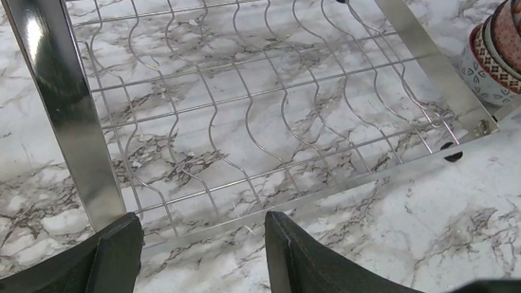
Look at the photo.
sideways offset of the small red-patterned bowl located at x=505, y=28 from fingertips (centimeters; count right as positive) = +31.4
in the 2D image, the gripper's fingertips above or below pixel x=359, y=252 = above
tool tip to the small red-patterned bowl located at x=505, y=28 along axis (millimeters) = 288
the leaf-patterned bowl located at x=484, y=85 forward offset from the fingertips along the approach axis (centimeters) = 27.2
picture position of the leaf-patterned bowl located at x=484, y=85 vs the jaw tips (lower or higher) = higher
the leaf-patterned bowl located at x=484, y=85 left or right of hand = right
